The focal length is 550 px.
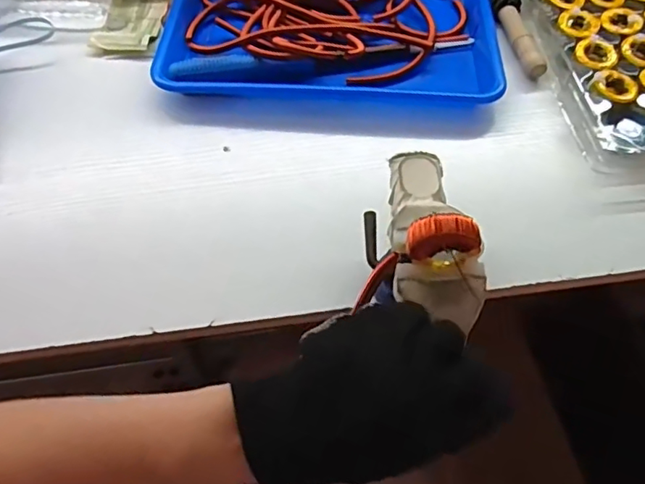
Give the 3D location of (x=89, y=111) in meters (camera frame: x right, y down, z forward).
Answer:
(-0.224, -0.126, 0.530)

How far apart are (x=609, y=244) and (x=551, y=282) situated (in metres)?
0.065

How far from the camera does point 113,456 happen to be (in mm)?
276

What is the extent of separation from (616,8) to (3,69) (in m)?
0.623

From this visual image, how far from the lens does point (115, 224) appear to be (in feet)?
1.580

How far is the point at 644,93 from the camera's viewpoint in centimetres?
48.5

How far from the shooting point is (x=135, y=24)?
0.592 m

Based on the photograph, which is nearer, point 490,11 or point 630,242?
point 630,242

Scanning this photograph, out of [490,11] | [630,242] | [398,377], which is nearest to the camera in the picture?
[398,377]

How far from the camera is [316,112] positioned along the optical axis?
0.525m

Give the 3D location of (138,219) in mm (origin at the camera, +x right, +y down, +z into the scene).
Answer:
(-160, -20, 484)

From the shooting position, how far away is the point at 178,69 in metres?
0.517

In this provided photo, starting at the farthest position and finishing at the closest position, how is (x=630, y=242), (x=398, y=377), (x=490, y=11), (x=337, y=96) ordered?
(x=490, y=11)
(x=337, y=96)
(x=630, y=242)
(x=398, y=377)

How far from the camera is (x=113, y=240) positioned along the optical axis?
1.581 ft

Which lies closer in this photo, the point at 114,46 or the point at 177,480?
the point at 177,480

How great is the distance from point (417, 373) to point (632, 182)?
33.1 centimetres

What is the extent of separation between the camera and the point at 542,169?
19.25 inches

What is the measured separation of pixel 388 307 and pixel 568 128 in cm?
31.8

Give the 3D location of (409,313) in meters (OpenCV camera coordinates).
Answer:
(0.046, 0.037, 0.296)

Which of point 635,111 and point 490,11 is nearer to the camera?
point 635,111

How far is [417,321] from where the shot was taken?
289 millimetres

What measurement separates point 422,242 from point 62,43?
45.4 cm

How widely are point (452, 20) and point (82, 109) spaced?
398 millimetres
